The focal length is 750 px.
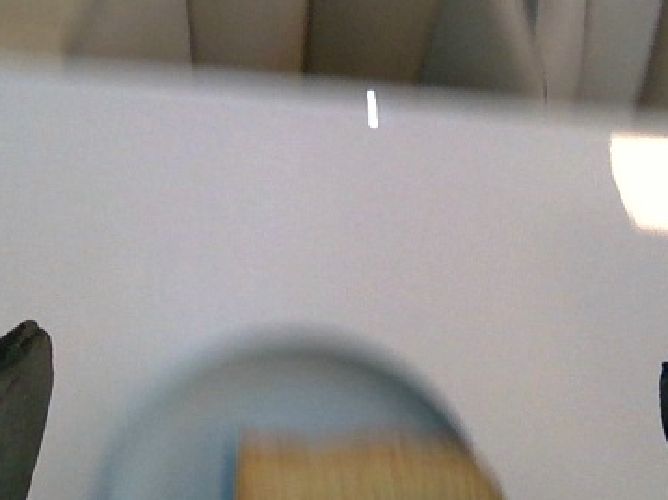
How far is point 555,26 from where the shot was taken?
782mm

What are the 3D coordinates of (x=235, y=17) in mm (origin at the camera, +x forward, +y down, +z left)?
(783, -251, 107)

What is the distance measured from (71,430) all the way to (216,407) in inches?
3.32

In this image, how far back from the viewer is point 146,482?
405 mm

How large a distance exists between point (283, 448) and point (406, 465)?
0.068 meters

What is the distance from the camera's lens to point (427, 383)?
1.548ft

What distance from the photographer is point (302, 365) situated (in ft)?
1.539

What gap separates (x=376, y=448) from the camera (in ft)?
1.386

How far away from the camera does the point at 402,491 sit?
40.3cm

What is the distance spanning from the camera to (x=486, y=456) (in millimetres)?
436

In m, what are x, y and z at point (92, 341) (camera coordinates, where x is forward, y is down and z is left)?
(0.476, 0.059, 0.157)

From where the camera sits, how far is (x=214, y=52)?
31.47 inches

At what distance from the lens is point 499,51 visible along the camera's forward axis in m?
0.742

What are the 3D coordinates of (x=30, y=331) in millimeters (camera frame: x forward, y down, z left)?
(95, 11, 40)
